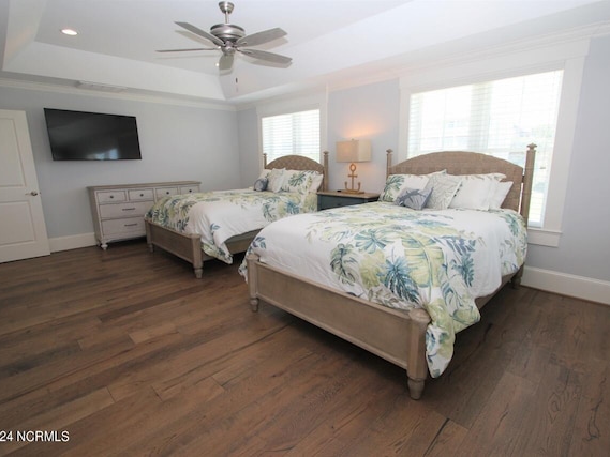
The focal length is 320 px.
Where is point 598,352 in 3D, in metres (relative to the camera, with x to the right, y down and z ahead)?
(1.96, 0.83, 2.07)

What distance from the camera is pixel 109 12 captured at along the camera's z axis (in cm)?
302

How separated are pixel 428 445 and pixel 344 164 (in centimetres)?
375

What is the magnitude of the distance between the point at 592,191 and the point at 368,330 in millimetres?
2446

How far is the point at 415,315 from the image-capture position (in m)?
1.61

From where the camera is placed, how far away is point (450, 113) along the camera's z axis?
11.5ft

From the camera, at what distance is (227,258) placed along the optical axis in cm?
364

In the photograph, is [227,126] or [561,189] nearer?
[561,189]

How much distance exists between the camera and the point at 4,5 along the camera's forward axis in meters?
2.30

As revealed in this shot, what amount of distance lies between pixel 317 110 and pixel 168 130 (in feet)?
8.61

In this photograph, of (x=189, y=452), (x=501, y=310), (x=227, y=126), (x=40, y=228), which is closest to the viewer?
(x=189, y=452)

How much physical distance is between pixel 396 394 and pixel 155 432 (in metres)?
1.24

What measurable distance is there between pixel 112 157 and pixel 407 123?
4.34 m

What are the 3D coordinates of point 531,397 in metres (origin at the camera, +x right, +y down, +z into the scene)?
(1.24, 0.92, 1.71)

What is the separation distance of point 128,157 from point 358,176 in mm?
3604

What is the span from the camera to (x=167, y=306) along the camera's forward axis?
9.58 ft

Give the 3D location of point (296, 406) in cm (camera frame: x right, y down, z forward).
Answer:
(-4, 95, 171)

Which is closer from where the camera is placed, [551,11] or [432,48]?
[551,11]

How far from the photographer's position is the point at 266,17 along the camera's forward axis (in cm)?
313

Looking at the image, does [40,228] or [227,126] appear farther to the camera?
[227,126]

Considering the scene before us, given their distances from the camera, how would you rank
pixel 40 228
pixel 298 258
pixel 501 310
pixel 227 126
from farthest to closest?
pixel 227 126 > pixel 40 228 > pixel 501 310 > pixel 298 258

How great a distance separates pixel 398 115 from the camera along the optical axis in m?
3.92

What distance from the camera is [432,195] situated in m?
3.10
